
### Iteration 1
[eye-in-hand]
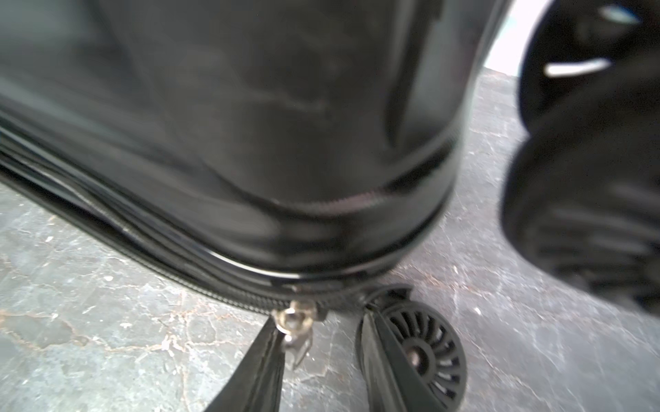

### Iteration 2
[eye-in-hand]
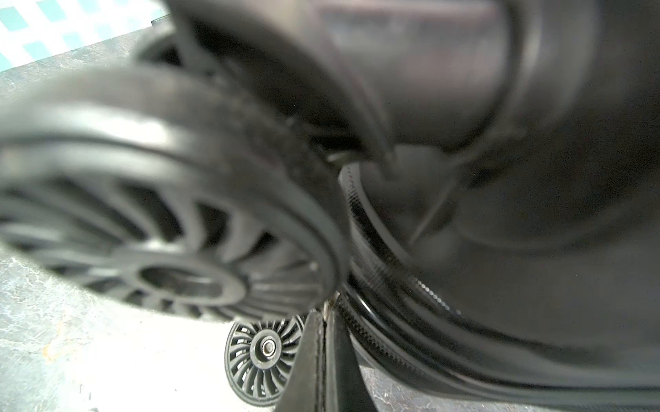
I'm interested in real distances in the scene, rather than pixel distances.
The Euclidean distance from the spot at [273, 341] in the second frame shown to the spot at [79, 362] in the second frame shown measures 13.9 centimetres.
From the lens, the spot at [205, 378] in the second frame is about 16.6 centimetres away.
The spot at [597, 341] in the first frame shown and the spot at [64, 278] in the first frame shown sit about 39.5 centimetres from each other.
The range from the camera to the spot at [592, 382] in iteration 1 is 15.0 centimetres.
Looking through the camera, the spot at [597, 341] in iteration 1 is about 16.3 centimetres away.
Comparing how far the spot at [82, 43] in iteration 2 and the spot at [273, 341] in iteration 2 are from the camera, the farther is the spot at [82, 43] in iteration 2.
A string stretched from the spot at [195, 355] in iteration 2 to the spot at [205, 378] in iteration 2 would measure 1.7 centimetres.
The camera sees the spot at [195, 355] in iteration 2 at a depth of 17.3 centimetres.
